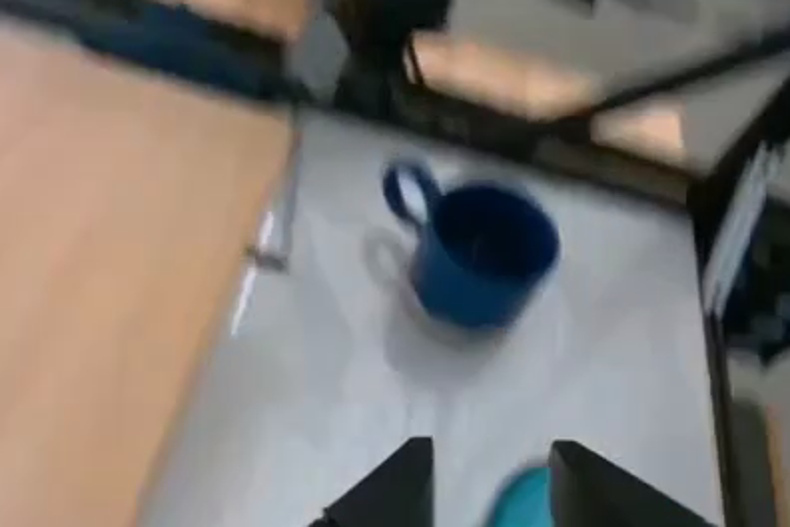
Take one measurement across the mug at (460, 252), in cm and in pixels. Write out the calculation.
True span ≈ 11.1 cm
Edge pixels: (443, 320), (479, 183)
Span in pixels = √((479 - 443)² + (320 - 183)²) = 142 px
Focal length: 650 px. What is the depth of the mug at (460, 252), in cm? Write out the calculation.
Depth = focal length · true span / span in pixels = 650 · 11.1 / 142 = 50.8 cm
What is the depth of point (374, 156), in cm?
62.5
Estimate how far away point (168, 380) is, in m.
0.318
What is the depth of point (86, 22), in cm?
57.2
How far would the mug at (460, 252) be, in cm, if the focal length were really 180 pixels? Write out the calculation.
Depth = focal length · true span / span in pixels = 180 · 11.1 / 142 = 14.1 cm
